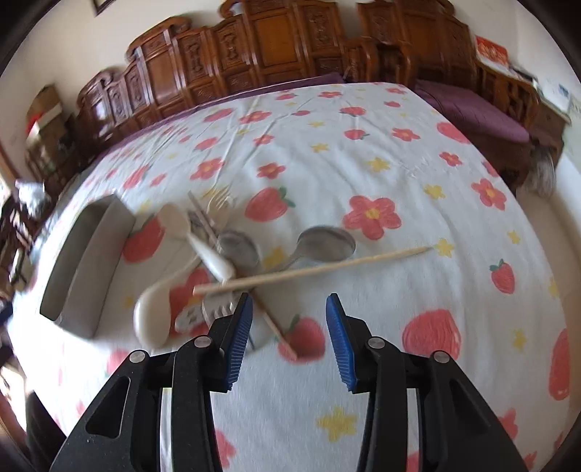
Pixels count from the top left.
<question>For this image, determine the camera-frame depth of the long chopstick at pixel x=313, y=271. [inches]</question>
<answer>6.9</answer>
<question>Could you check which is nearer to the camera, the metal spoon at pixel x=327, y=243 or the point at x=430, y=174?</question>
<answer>metal spoon at pixel x=327, y=243</answer>
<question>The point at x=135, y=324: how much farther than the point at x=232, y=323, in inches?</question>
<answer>2.6</answer>
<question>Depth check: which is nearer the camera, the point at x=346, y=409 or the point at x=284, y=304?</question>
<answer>point at x=346, y=409</answer>
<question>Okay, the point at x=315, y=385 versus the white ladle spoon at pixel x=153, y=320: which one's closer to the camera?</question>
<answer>point at x=315, y=385</answer>
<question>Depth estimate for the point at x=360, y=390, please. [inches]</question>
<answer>2.5</answer>
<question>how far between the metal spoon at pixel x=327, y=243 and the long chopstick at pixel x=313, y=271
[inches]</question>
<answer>1.1</answer>
